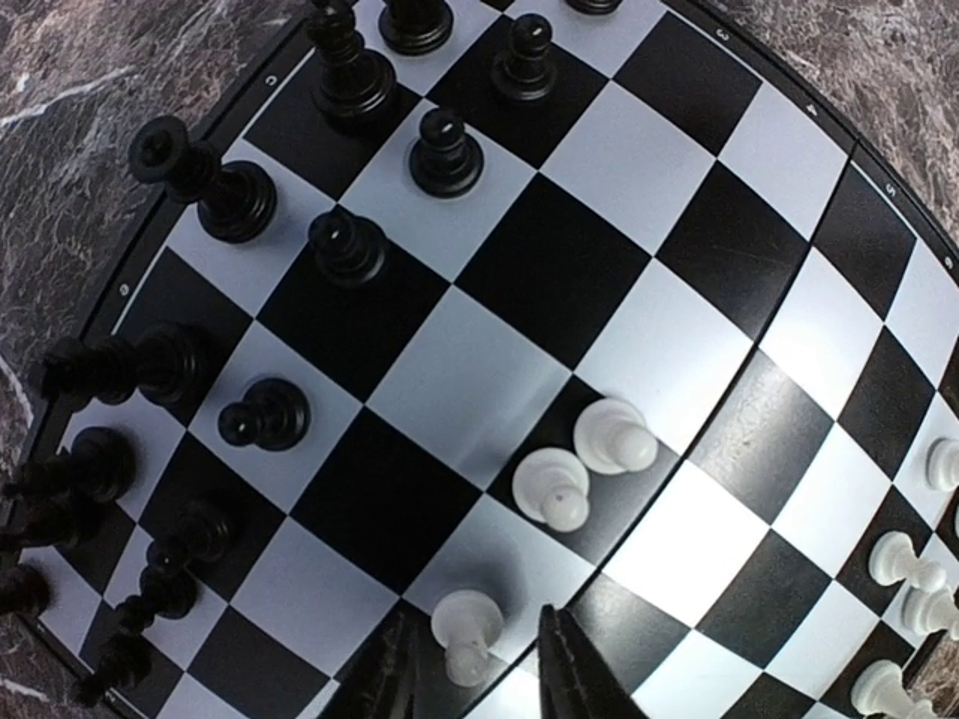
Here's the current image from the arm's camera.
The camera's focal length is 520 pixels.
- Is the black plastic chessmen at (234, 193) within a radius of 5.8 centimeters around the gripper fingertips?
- Nope.
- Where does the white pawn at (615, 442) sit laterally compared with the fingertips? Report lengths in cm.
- 2.7 centimeters right.
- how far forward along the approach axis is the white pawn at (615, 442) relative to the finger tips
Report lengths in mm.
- About 22 millimeters along the axis.
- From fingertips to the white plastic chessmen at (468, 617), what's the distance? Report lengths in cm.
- My estimate: 0.8 centimeters.
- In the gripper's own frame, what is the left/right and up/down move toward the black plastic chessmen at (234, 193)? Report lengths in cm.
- Move 5.1 centimeters left and 8.0 centimeters up.
